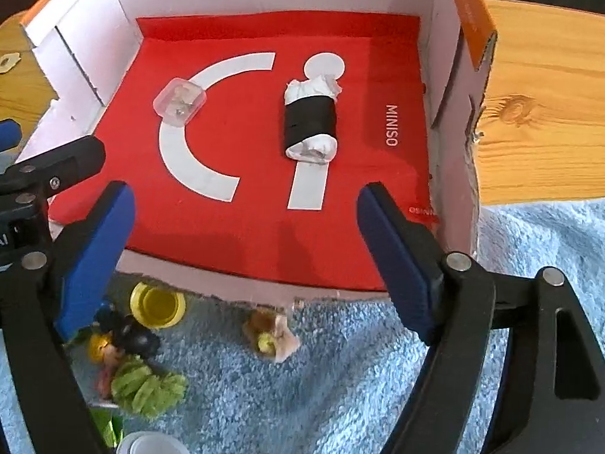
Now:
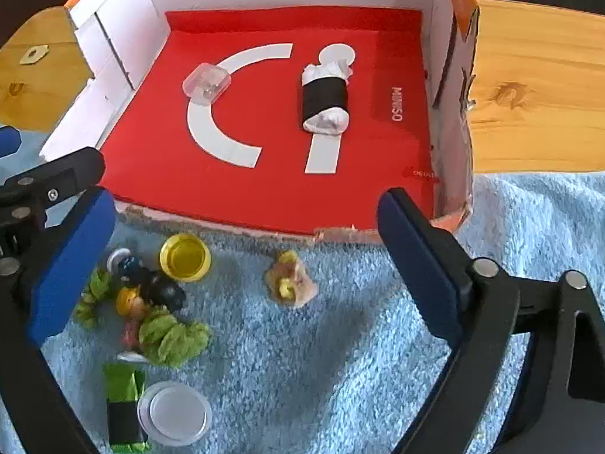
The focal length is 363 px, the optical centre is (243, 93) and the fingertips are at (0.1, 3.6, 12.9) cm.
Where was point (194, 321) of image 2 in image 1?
[169, 371]
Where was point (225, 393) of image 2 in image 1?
[205, 443]
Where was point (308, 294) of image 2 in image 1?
[290, 348]
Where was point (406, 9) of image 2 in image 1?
[402, 13]
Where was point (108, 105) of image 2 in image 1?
[75, 126]
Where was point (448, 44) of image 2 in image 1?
[453, 57]
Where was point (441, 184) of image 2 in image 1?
[440, 224]
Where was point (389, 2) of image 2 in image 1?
[383, 5]
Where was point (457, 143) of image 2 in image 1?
[460, 173]
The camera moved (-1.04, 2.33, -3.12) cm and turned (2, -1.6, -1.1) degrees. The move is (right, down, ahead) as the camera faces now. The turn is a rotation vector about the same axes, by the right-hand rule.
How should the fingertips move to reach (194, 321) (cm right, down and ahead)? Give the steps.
Same point in image 1: (169, 371)
Lens distortion: too large to triangulate
Estimated depth ~ 17.3 cm
Right of the camera ~ -2.7 cm
Down from the camera ~ 12.8 cm
Offset = (right, down, depth) - fingertips = (-2.7, 12.8, 17.3) - (0.1, 3.6, 12.9) = (-2.8, 9.2, 4.4) cm
Between the fingers? no
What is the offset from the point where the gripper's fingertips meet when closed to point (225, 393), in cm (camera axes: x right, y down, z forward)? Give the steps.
Same point in image 1: (205, 443)
Lens distortion: too large to triangulate
Estimated depth ~ 14.5 cm
Right of the camera ~ -0.9 cm
Down from the camera ~ 16.1 cm
Offset = (right, down, depth) - fingertips = (-0.9, 16.1, 14.5) - (0.1, 3.6, 12.9) = (-1.0, 12.5, 1.6) cm
Between the fingers? no
